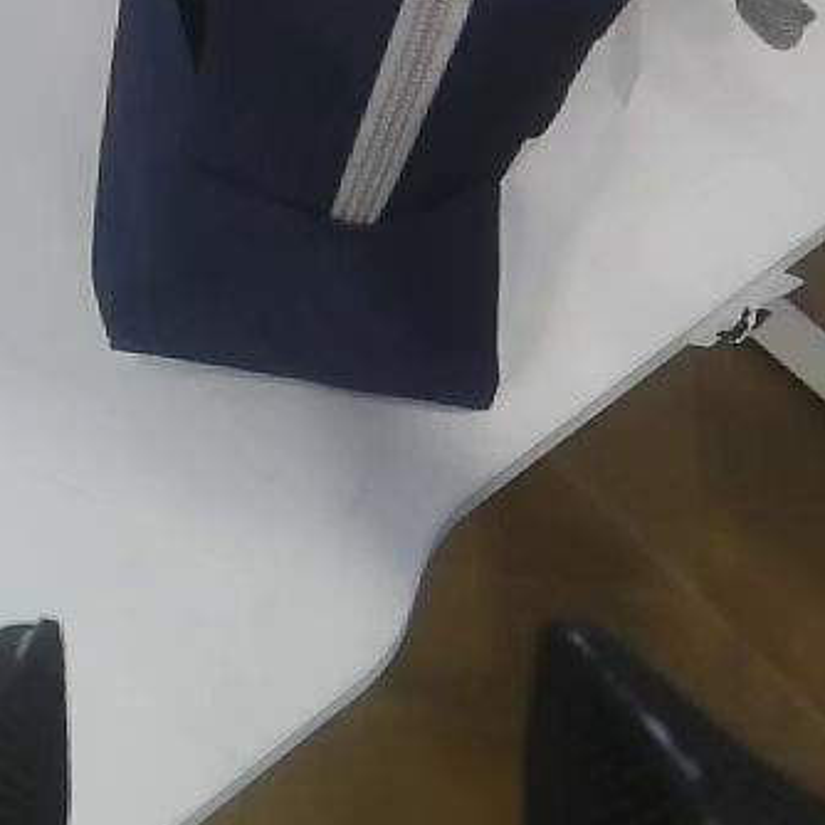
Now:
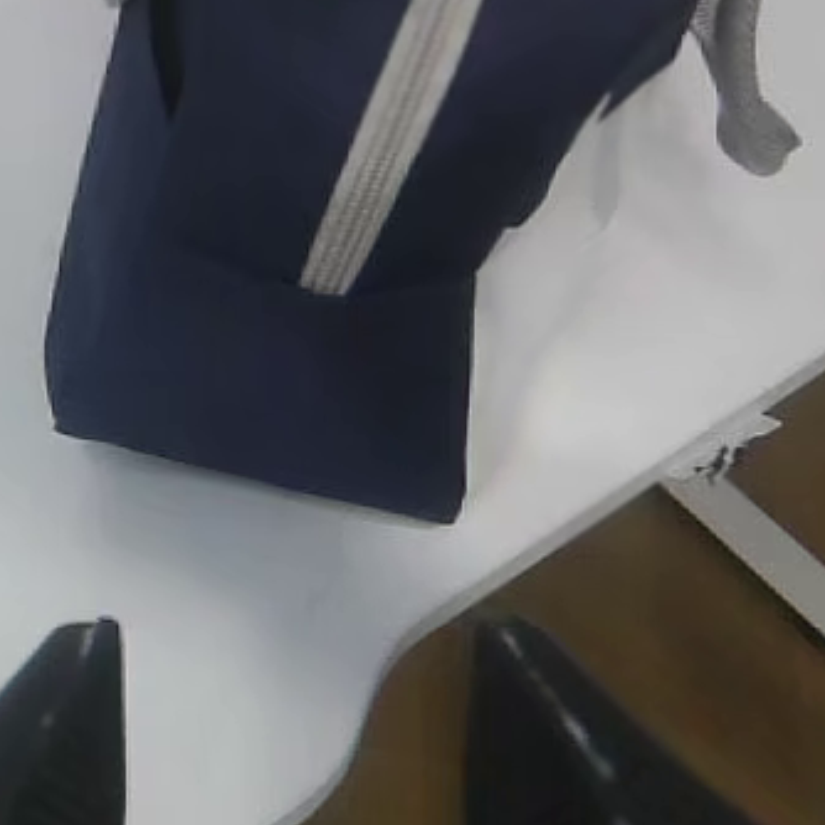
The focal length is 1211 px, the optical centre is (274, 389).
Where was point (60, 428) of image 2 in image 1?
[113, 345]
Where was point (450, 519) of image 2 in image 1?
[486, 406]
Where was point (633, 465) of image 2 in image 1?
[659, 338]
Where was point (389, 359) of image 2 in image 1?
[420, 271]
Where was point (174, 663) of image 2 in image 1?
[239, 555]
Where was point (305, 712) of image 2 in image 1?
[361, 592]
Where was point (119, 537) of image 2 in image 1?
[179, 441]
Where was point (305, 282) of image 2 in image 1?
[336, 213]
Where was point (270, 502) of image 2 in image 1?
[316, 398]
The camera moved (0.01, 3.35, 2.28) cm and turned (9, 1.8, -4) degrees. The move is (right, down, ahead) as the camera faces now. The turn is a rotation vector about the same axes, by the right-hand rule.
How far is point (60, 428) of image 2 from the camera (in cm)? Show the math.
Match in image 1: (113, 345)
Lens distortion: small
Without the rotation = (113, 345) rotated by (-9, -1.8, 4) degrees = (70, 523)
Parallax in y = 523 - 428 = 95 px
Pixels from centre = 523 - 389 = 134 px
Depth = (focal length · move down - pixels from centre · move ahead) / parallax = (1211 · 3.35 - 134 · 2.28) / 95 = (4056.85 - 305.52) / 95 = 3751.33 / 95 = 39.5 cm
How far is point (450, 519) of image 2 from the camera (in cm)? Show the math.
Match in image 1: (486, 406)
Lens distortion: small
Without the rotation = (486, 406) rotated by (-9, -1.8, 4) degrees = (442, 611)
Parallax in y = 611 - 519 = 92 px
Pixels from centre = 611 - 389 = 222 px
Depth = (focal length · move down - pixels from centre · move ahead) / parallax = (1211 · 3.35 - 222 · 2.28) / 92 = (4056.85 - 506.16) / 92 = 3550.69 / 92 = 38.6 cm
